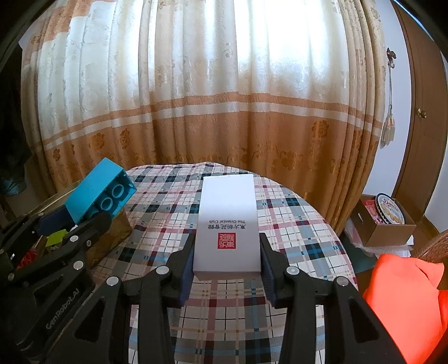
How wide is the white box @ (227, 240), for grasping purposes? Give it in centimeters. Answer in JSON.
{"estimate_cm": 3.8}
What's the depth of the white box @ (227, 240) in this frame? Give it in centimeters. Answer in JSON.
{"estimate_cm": 10.1}
